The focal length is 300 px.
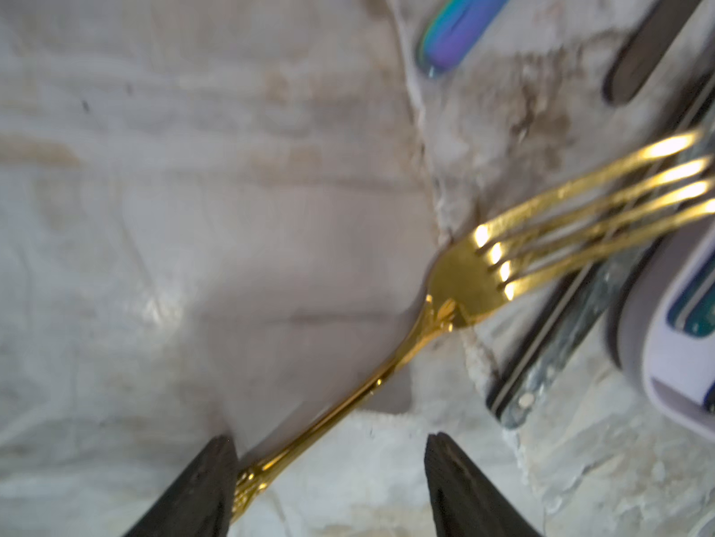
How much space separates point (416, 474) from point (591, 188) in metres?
0.108

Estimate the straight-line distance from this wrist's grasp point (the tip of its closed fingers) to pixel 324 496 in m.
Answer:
0.025

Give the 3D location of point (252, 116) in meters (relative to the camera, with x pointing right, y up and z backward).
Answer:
(-0.026, 0.034, -0.072)

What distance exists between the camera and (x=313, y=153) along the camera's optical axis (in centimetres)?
7.8

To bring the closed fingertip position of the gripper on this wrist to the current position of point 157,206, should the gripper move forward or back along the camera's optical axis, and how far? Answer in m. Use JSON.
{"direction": "back", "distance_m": 0.022}

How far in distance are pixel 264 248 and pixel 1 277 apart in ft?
0.205

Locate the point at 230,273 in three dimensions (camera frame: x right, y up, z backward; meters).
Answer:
(-0.035, -0.001, -0.079)

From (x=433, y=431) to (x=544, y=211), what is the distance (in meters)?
0.078

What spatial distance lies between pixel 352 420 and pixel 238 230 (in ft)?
0.222

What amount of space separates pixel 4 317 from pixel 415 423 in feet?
0.399

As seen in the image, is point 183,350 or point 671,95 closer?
point 183,350

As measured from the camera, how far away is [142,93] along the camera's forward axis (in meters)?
0.065

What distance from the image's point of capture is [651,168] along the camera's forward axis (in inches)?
4.04

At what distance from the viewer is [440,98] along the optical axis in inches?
3.27

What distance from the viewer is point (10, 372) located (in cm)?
7.0

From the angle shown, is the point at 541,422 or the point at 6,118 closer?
the point at 6,118

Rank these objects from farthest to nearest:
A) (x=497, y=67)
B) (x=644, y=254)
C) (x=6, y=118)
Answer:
(x=644, y=254) > (x=497, y=67) > (x=6, y=118)

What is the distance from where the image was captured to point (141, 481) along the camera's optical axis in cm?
8.5

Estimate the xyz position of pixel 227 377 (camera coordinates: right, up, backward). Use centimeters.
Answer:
(-3.9, -3.0, -8.5)

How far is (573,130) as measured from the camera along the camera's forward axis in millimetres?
95

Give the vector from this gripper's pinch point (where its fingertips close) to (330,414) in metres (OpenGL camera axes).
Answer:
(-0.001, 0.009, -0.003)

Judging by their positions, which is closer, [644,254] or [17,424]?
[17,424]

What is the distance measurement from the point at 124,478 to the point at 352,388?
74mm

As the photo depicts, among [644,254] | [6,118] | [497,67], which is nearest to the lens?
[6,118]

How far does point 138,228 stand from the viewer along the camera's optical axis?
0.231 feet

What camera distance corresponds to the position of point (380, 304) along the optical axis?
9.2 cm

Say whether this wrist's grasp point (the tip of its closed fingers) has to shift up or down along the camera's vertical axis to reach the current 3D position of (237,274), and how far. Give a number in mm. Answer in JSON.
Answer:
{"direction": "up", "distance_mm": 52}
